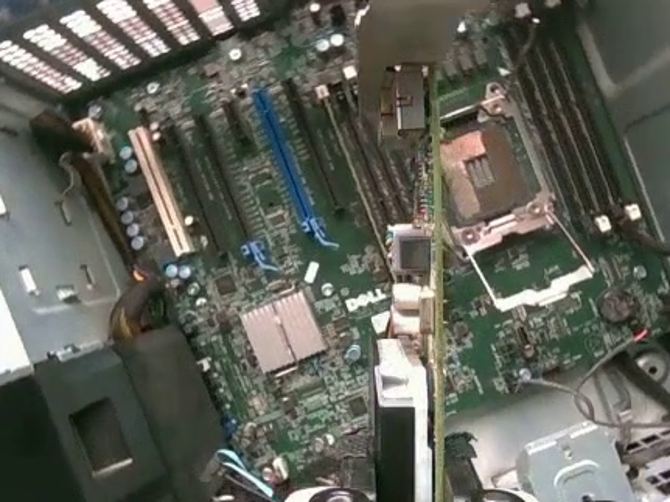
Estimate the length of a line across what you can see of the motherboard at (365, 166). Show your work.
True span ≈ 28.7 cm
Opposite edges: (298, 6), (468, 408)
Apparent span = sqrt((468 - 298)^2 + (408 - 6)^2) = 436 px
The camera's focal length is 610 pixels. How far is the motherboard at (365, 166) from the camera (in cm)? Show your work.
Distance from the camera = focal length * true span / apparent span = 610 * 28.7 / 436 = 40.2 cm
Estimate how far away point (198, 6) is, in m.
0.347
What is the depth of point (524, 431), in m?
0.417
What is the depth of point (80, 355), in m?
0.277
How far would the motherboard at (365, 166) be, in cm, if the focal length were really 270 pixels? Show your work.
Distance from the camera = focal length * true span / apparent span = 270 * 28.7 / 436 = 17.8 cm
